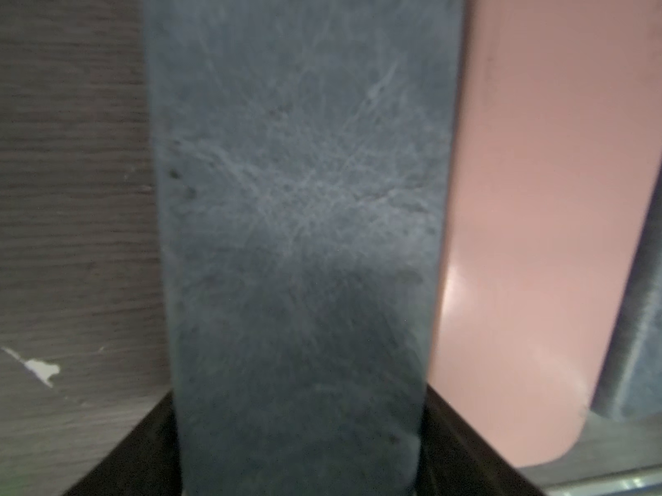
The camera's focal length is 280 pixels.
The approach-axis offset between the TCP and the smooth pink case @ (557,215) is 13 millimetres.
The left-right offset of the smooth pink case @ (557,215) with respect to the end effector is 77 millimetres right.
As shown by the wrist cam, the gripper reaches the smooth pink case @ (557,215) in aim by moving up.
